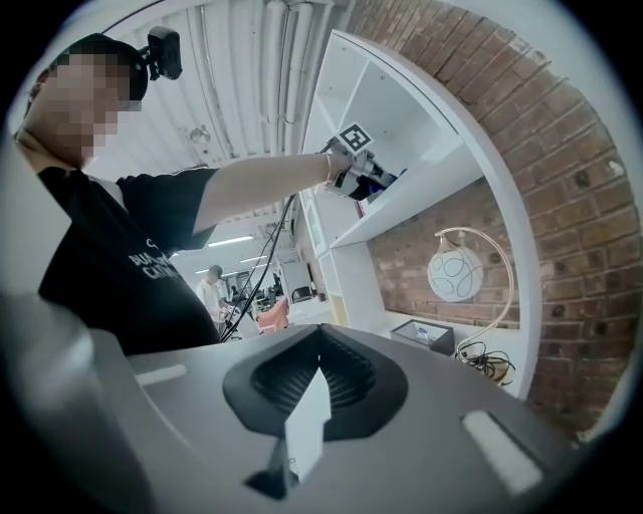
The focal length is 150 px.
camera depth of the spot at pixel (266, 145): 171.0 cm
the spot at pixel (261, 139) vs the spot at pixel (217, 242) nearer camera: the spot at pixel (261, 139)
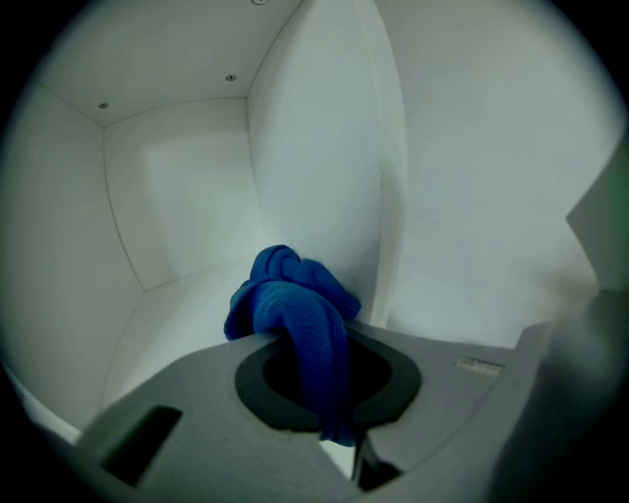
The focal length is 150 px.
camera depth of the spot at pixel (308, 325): 7.7 cm
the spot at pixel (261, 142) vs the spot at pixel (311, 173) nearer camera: the spot at pixel (311, 173)
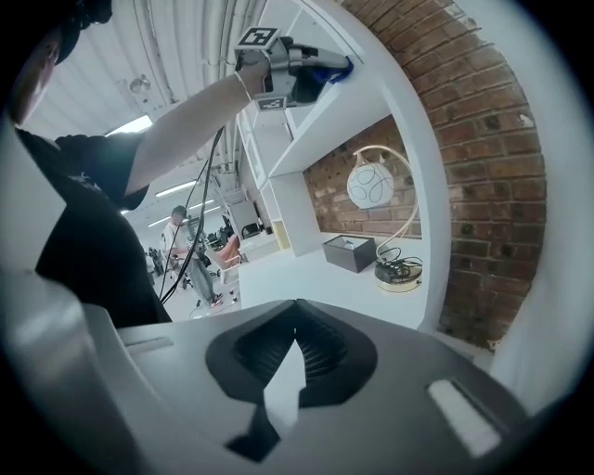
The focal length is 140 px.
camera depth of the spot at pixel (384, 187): 31.4 cm
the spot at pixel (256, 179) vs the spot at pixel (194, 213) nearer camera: the spot at pixel (256, 179)
